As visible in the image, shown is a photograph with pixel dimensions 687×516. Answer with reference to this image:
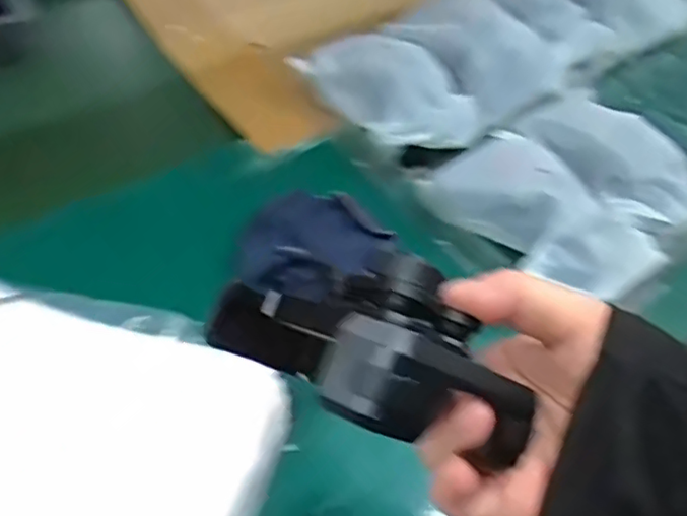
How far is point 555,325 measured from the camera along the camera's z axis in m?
0.236

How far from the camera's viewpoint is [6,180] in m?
0.562

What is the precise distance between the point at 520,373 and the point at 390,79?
1.066 ft

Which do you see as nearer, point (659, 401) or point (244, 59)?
point (659, 401)

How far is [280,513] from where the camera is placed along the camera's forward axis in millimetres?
367

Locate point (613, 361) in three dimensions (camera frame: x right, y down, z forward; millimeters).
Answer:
(96, 36, 222)

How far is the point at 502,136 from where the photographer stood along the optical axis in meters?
0.529

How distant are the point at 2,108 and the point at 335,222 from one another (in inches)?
13.62

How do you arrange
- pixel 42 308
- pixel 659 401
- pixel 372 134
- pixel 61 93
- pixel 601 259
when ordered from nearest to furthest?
pixel 659 401 → pixel 42 308 → pixel 601 259 → pixel 372 134 → pixel 61 93

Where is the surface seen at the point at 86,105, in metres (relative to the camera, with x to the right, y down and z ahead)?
(-0.235, -0.140, 0.573)

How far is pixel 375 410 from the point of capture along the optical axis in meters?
0.192

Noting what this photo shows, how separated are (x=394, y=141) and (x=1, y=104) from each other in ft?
1.192

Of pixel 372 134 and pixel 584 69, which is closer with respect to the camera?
pixel 372 134

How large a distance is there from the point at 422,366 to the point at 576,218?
0.289m

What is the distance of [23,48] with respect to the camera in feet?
1.949

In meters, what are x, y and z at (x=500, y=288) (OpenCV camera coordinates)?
(0.060, 0.012, 0.240)

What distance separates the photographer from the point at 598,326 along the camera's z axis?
0.764ft

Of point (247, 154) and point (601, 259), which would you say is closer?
point (601, 259)

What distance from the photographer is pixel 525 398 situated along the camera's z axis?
0.231 meters

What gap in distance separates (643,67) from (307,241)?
44.0cm

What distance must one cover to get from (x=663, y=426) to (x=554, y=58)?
445 millimetres

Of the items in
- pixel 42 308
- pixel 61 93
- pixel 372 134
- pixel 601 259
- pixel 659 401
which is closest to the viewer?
pixel 659 401

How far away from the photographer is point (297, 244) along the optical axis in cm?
43.3
